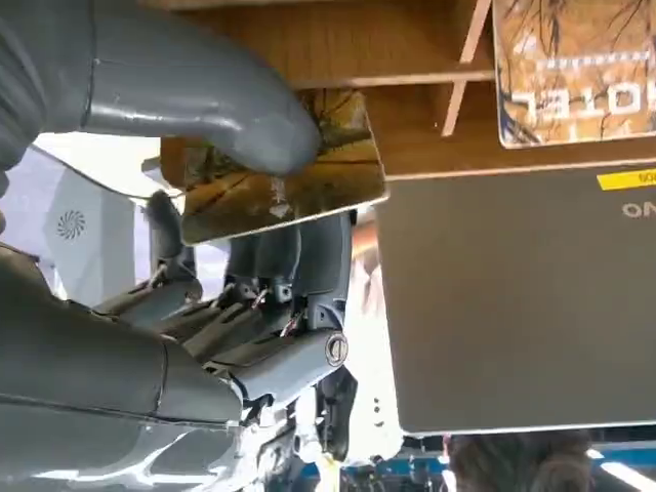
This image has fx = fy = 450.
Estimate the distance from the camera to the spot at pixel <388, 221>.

I'd say 29.6 centimeters.

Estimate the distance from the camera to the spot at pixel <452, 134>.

I'd say 15.8 centimeters.

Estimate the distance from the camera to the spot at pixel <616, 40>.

I'd say 13.1 centimeters.

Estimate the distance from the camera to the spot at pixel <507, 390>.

I'd say 22.9 centimeters.

